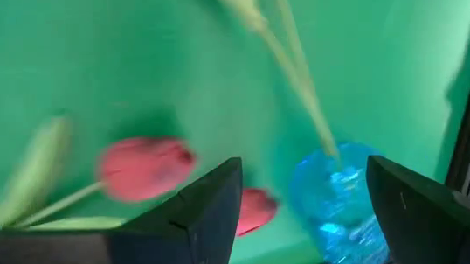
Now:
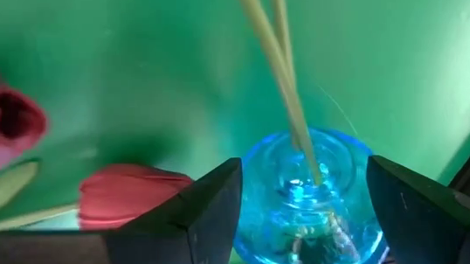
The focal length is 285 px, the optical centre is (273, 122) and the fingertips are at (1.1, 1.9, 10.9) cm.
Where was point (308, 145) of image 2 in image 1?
[335, 151]
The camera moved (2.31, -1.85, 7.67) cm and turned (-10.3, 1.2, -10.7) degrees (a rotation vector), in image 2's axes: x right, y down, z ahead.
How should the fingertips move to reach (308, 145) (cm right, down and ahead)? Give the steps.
Same point in image 1: (335, 151)
Lens distortion: small
Without the rotation = (335, 151) rotated by (10.3, -1.2, 10.7) degrees = (327, 110)
Shift in y = 110 − 145 = -35 px
Pixels from centre = 110 − 122 = -12 px
Depth = (focal length × move down − pixels from centre × move ahead) ÷ shift = (285 × (-1.85) − (-12) × 7.67) ÷ (-35) = (-527.25 − (-92.04)) ÷ (-35) = -435.21 ÷ (-35) = 12.4 cm
Right of the camera = (x − centre x) × depth ÷ focal length = (308 − 273) × 12.4 ÷ 285 = 1.5 cm
Down from the camera = (y − centre y) × depth ÷ focal length = (145 − 122) × 12.4 ÷ 285 = 1.0 cm
From the fingertips = (right, down, depth) − fingertips = (1.5, 1.0, 12.4) − (1.1, 1.9, 10.9) = (0.4, -0.9, 1.5) cm
Is that point where the fingertips would close? no
